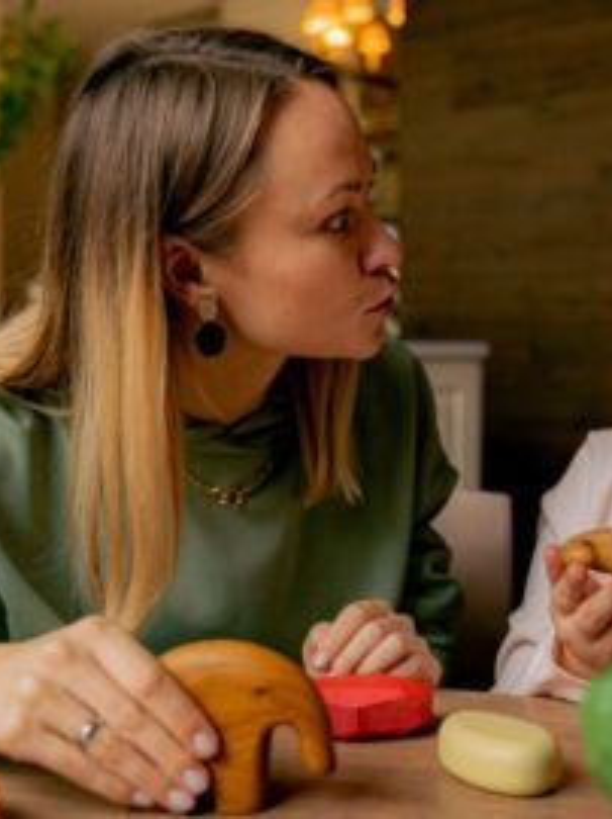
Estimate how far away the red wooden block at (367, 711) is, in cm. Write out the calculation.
Edges: (324, 707), (434, 702)
Real span ≈ 7.2 cm
Span in pixels = √((434 − 324)² + (707 − 702)²) = 110 px
Focal length ≈ 1490 px
Depth = focal length × real span ÷ span in pixels = 1490 × 7.2 ÷ 110 = 97.5 cm
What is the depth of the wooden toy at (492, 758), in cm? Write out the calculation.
Edges: (436, 740), (564, 767)
Real span ≈ 7.4 cm
Span in pixels = √((564 − 436)² + (767 − 740)²) = 131 px
Depth = focal length × real span ÷ span in pixels = 1490 × 7.4 ÷ 131 = 84.2 cm
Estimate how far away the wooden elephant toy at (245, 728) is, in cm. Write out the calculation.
Edges: (199, 640), (260, 810)
Real span ≈ 9.7 cm
Span in pixels = √((260 − 199)² + (810 − 640)²) = 181 px
Depth = focal length × real span ÷ span in pixels = 1490 × 9.7 ÷ 181 = 79.9 cm
